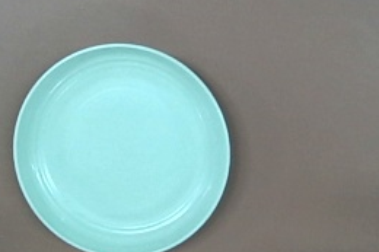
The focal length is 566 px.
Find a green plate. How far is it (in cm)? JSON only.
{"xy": [121, 150], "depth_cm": 53.4}
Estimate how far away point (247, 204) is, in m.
0.538
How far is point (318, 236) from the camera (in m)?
0.537
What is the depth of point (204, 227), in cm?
54.4
